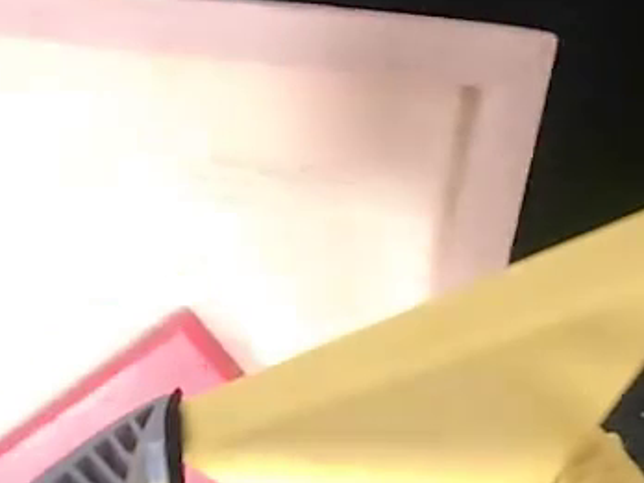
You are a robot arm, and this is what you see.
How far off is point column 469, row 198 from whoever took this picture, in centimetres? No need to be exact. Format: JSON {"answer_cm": 16}
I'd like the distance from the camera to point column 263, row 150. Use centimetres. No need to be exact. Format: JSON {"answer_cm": 16}
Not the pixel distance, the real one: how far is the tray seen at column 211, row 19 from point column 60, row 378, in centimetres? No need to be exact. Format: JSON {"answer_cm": 8}
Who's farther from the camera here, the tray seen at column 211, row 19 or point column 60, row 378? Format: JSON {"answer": "point column 60, row 378"}
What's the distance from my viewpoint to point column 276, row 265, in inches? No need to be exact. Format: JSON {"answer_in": 6}
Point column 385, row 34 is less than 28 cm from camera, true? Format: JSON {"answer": true}
